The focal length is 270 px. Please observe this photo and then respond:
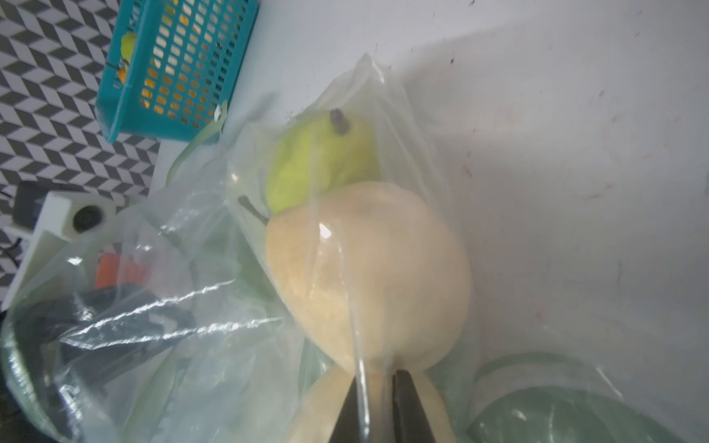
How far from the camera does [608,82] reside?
0.116 metres

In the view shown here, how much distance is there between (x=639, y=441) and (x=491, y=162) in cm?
11.3

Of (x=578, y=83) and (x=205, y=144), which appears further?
(x=205, y=144)

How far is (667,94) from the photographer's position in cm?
10.4

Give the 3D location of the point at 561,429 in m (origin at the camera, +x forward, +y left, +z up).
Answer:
(0.102, -0.080, -0.074)

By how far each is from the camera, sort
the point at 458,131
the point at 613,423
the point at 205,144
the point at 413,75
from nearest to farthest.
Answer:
the point at 613,423 < the point at 458,131 < the point at 413,75 < the point at 205,144

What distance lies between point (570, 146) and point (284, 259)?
0.133 meters

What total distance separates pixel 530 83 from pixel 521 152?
0.033 metres

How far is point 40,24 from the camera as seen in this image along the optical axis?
464 mm

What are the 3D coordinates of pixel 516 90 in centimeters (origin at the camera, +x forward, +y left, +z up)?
(13.8, -8.2, 6.2)

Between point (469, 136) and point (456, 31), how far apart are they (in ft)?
0.221

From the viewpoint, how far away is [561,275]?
113 mm

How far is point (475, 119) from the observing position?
0.148 meters

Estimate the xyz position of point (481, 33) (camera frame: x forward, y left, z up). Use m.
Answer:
(0.156, -0.073, 0.101)

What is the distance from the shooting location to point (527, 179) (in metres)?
0.128

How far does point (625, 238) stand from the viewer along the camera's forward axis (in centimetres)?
10.3

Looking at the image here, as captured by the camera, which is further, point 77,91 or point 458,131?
point 77,91

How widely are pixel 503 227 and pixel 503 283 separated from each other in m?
0.025

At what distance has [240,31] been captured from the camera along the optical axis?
13.50 inches

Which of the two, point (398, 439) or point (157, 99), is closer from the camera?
point (398, 439)

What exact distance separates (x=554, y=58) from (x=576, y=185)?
61mm

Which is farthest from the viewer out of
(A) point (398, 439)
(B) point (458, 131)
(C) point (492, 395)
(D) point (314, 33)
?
(D) point (314, 33)

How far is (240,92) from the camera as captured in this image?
34.5 cm
